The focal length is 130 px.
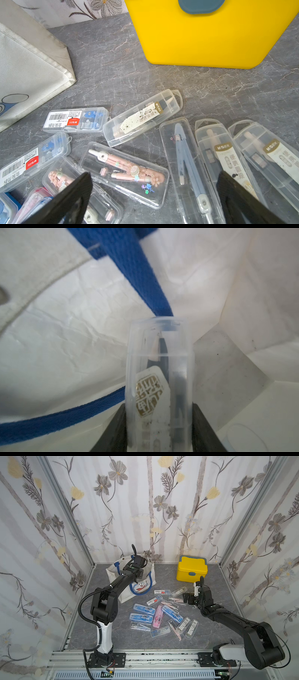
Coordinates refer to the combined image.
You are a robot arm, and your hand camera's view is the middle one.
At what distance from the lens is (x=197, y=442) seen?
0.194 ft

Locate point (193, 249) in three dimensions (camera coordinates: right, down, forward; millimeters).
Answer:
(24, -47, 67)

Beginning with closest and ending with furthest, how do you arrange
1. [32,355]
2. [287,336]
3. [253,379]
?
[287,336]
[32,355]
[253,379]

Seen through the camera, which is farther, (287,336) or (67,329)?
(67,329)

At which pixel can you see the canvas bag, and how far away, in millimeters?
(54,344), 102 millimeters

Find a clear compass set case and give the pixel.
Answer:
[158,375]

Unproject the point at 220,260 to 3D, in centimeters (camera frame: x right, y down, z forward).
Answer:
(4.5, -4.6, 7.5)

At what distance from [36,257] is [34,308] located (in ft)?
0.104

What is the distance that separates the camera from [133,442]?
0.067 meters

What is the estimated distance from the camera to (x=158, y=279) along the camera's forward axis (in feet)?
0.274

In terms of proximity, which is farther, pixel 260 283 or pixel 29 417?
pixel 29 417

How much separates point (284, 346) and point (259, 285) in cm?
4.1

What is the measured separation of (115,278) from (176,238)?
1.60 inches

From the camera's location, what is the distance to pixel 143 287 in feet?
0.256

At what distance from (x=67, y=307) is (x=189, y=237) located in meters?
0.087

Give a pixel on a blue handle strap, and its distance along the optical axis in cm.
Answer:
(136,273), 6.9 cm

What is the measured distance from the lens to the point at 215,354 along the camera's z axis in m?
0.214

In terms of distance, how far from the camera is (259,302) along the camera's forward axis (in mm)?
80

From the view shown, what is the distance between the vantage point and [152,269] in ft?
0.233

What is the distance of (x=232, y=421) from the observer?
0.589 feet
